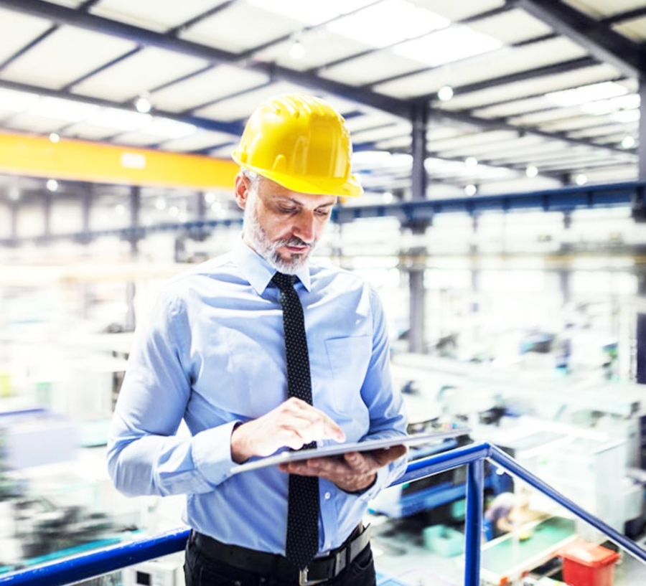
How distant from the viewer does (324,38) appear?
6875mm

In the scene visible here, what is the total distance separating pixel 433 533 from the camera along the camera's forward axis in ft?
24.1

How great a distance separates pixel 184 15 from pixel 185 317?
6073mm

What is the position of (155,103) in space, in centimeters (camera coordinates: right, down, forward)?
(-269, -304, 966)

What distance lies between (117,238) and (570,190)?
33.1ft

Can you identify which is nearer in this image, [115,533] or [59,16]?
[115,533]

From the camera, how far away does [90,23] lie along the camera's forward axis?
622 centimetres

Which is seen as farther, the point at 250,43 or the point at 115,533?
the point at 250,43

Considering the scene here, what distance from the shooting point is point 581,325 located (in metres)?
11.7

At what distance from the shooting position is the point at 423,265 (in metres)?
8.12

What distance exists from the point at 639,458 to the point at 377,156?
8209 millimetres

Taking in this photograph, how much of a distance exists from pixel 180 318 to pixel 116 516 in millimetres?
4732

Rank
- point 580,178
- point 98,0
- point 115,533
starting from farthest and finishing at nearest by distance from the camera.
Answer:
point 580,178, point 98,0, point 115,533

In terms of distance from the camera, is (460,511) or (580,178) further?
(580,178)

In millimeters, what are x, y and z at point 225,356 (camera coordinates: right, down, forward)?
(-196, 127, 1211)

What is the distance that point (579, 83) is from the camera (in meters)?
8.37

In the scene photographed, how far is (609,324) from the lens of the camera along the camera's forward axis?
12266mm

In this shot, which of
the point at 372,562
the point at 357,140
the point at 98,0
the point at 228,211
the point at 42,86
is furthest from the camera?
the point at 228,211

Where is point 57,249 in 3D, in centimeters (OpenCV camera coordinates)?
(-720, -119, 1633)

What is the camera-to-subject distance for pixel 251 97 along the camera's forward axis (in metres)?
9.21

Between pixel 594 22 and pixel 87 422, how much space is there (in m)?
7.71

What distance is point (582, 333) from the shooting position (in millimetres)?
10969

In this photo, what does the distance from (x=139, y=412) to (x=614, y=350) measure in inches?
474
